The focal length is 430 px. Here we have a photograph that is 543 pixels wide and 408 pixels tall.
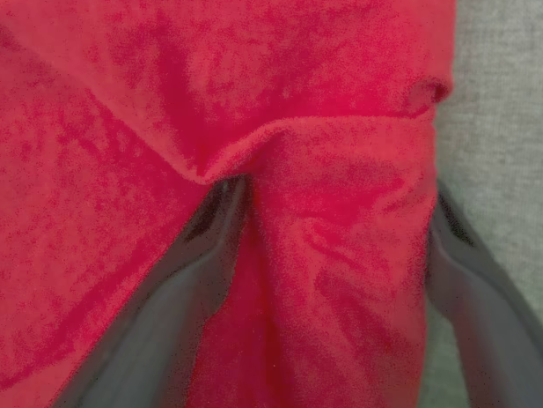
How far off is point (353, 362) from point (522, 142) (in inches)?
2.24

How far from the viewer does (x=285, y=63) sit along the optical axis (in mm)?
95

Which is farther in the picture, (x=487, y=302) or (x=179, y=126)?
(x=179, y=126)

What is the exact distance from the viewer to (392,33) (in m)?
0.085

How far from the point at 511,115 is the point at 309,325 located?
0.061 metres

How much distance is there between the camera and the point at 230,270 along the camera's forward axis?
92mm

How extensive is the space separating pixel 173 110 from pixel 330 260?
5.1cm

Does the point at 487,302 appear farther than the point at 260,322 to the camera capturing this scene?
No

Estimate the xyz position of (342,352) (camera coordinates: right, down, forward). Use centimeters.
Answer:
(1.4, 2.9, 8.8)

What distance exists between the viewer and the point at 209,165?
10.2cm

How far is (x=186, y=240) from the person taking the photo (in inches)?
3.49

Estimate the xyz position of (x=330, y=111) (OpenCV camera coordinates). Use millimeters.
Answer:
(13, -20, 92)

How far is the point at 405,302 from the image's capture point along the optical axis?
8.5 cm

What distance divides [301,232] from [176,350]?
0.033 metres

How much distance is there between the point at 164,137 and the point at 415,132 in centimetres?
5.8

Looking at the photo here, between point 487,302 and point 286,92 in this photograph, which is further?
point 286,92

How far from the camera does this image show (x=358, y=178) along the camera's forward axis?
0.088 m

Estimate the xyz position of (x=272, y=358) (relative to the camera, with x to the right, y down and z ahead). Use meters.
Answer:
(0.001, 0.033, 0.096)

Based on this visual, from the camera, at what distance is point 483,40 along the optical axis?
8.9 cm

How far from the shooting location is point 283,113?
0.096m
